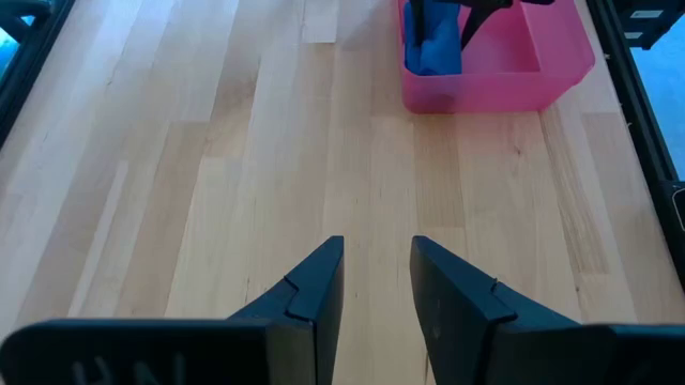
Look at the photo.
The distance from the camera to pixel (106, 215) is 14.2 in.
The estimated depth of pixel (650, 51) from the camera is 23.4 in.
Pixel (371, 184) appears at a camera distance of 14.3 in.
